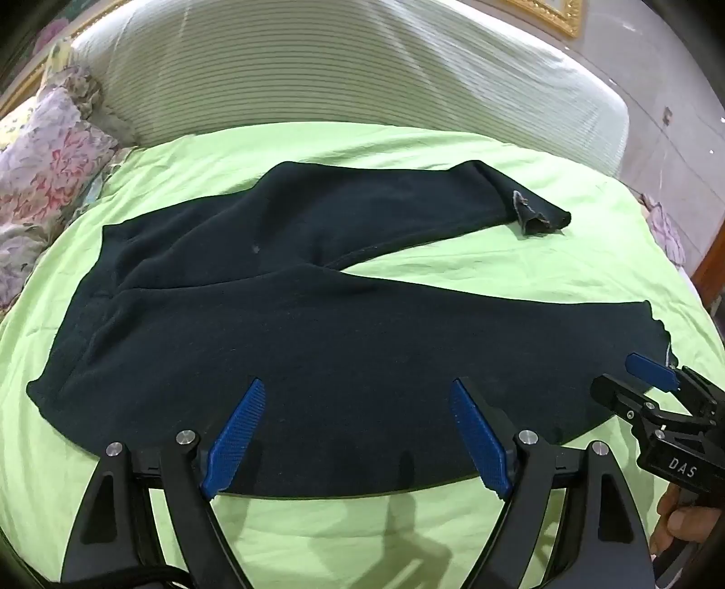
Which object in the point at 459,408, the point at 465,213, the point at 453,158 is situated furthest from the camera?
the point at 453,158

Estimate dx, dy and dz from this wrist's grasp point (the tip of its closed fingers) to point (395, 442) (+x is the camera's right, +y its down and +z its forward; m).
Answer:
(0.026, 0.054, 0.038)

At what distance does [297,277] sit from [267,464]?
0.149 meters

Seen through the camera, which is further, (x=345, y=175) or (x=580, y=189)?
(x=580, y=189)

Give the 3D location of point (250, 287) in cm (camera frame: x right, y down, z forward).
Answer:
(-8.8, -1.6, 22.7)

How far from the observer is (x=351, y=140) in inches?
14.94

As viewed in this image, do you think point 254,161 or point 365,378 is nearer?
point 365,378

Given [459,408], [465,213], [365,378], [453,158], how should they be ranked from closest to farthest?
[459,408] → [365,378] → [465,213] → [453,158]

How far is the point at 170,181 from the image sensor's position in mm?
314

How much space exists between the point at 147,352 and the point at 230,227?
0.148 metres

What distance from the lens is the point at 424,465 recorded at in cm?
16.1

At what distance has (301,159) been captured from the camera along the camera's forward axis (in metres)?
0.342

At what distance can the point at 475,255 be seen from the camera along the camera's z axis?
0.909 ft

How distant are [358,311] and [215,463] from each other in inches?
6.63

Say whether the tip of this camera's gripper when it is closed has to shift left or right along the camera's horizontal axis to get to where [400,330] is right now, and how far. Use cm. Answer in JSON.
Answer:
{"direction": "right", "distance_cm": 3.5}

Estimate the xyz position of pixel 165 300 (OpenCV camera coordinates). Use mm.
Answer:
(-165, -6, 207)

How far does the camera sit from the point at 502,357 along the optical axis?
0.686 feet

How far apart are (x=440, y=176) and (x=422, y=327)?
0.261 m

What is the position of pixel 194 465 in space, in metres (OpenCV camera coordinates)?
(-0.046, 0.046, 0.062)

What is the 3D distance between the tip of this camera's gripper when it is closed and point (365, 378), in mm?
64

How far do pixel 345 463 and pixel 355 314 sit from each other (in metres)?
0.112

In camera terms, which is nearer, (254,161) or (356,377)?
(356,377)

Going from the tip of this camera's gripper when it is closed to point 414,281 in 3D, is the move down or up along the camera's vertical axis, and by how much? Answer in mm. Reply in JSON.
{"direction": "up", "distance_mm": 57}

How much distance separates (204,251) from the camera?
244 mm

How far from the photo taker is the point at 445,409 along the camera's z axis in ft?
0.600

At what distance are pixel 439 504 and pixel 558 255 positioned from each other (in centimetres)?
32.5

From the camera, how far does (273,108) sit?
384 mm
